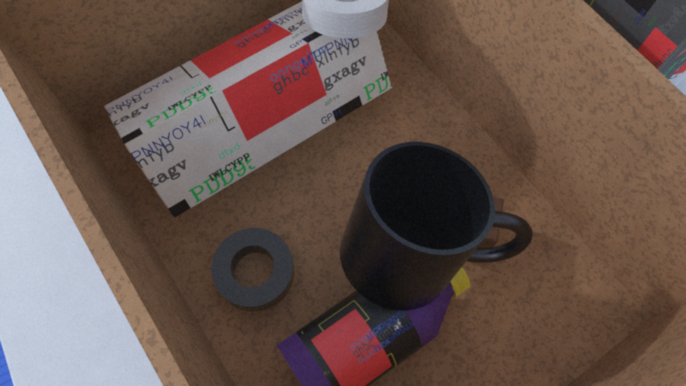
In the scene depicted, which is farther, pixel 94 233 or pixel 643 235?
pixel 643 235

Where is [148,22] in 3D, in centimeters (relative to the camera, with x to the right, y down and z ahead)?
(-14.5, -12.7, 41.8)

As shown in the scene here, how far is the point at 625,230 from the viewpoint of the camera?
1.285 ft

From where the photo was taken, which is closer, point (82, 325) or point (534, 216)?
point (82, 325)

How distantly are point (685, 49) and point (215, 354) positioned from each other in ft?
1.200

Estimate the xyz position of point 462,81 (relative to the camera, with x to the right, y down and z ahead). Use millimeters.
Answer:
(100, -93, 468)

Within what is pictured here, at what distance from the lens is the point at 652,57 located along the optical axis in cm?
33.3

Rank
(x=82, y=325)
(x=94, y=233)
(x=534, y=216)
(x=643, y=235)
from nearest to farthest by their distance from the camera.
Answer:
(x=94, y=233)
(x=643, y=235)
(x=82, y=325)
(x=534, y=216)

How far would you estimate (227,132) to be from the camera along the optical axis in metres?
0.398

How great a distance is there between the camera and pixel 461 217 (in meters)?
0.360

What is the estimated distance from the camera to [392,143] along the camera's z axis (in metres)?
0.476

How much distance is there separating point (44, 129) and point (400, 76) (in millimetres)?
305

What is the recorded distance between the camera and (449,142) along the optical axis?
0.477 m

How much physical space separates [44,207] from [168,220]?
103mm

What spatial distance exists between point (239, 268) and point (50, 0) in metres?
0.223

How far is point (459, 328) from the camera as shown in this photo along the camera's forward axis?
0.417 meters

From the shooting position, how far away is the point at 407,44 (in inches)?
20.26

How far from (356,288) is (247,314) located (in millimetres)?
104

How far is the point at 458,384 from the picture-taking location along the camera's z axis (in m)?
0.402

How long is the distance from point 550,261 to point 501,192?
0.218ft

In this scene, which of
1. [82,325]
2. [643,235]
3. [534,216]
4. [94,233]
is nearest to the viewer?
[94,233]

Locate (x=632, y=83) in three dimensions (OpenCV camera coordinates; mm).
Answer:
(164, -62, 316)

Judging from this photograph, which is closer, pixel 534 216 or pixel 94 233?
pixel 94 233
